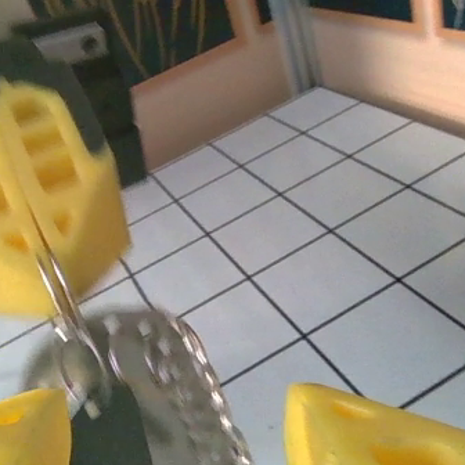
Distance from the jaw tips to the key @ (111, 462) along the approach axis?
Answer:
1.7 cm
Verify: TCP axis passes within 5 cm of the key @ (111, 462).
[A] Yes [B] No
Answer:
[A]
